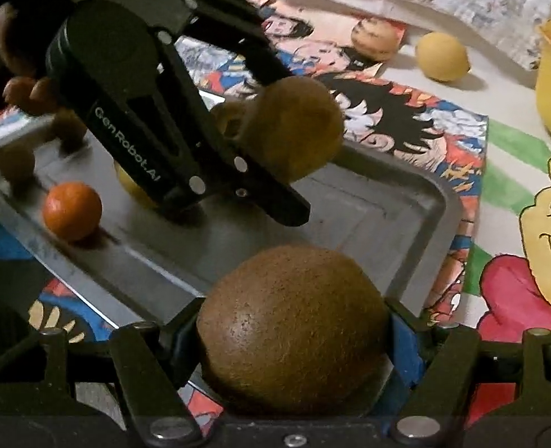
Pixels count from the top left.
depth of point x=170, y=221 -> 243 millimetres
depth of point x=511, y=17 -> 395 millimetres
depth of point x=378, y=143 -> 327 millimetres
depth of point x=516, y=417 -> 52 millimetres
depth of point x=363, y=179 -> 283 millimetres
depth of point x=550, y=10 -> 364 millimetres
